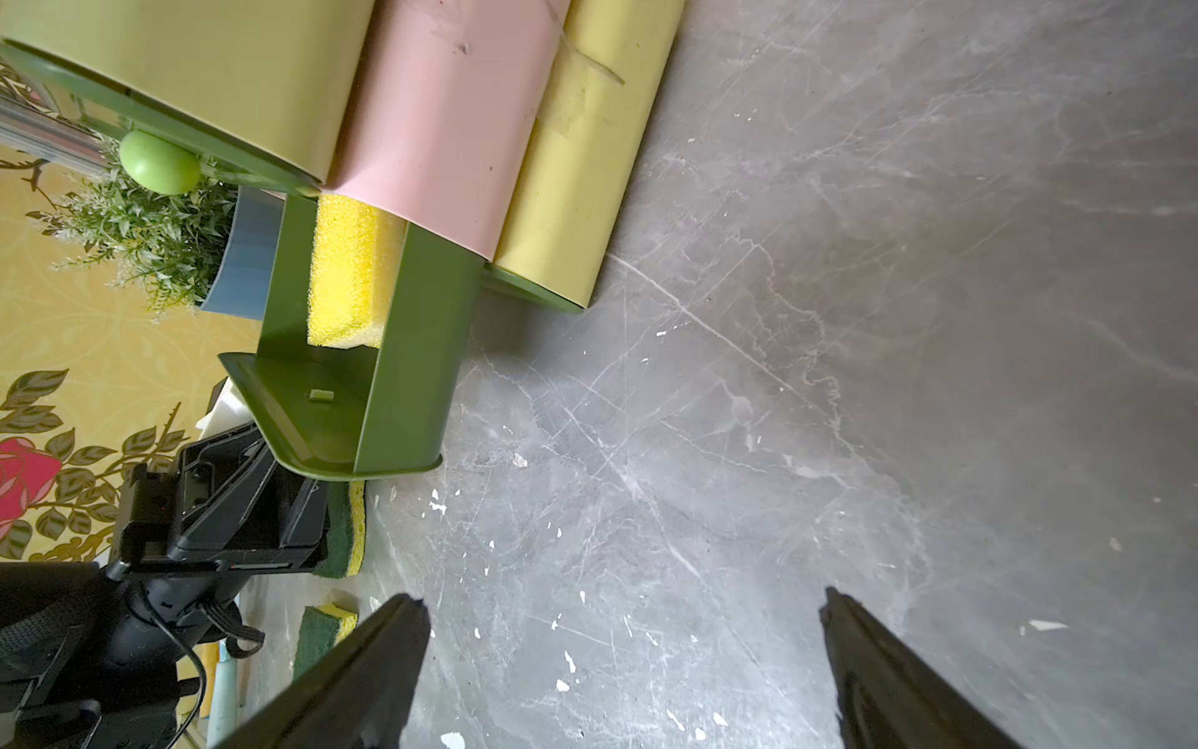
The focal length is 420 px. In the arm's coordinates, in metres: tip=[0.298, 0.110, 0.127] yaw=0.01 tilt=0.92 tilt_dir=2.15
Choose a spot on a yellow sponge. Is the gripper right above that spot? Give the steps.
Yellow sponge: at (347, 273)
Going straight down, the gripper lands at: (771, 560)
Offset right in the picture: about -0.171 m
Offset up in the picture: about 0.132 m
Picture right, in the arm's axes = (cos(yaw), sin(yaw)) = (cos(0.01), sin(0.01)) = (1.000, 0.010)
Picture up, in the arm's axes = (-sin(yaw), cos(yaw)) = (-0.010, 1.000)
Move = offset right * picture right + offset up * picture up = -0.171 * (1.000, 0.010) + 0.132 * (-0.010, 1.000) = (-0.172, 0.130) m
Target = tip + move = (0.298, 0.110) + (-0.172, 0.130) = (0.126, 0.240) m
Length of the move = sqrt((-0.172)^2 + 0.130^2) = 0.216 m
Lined up (within 0.02 m)? 0.216 >= 0.02, so no
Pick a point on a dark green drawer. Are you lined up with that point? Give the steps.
Dark green drawer: at (400, 363)
Going straight down, the gripper lands at: (771, 560)
Offset right in the picture: about -0.125 m
Offset up in the picture: about 0.080 m
Picture right, in the arm's axes = (cos(yaw), sin(yaw)) = (cos(0.01), sin(0.01)) = (1.000, 0.010)
Picture up, in the arm's axes = (-sin(yaw), cos(yaw)) = (-0.010, 1.000)
Move = offset right * picture right + offset up * picture up = -0.125 * (1.000, 0.010) + 0.080 * (-0.010, 1.000) = (-0.126, 0.079) m
Target = tip + move = (0.298, 0.110) + (-0.126, 0.079) = (0.172, 0.189) m
Length of the move = sqrt((-0.126)^2 + 0.079^2) = 0.149 m
Lined up (within 0.02 m)? 0.149 >= 0.02, so no
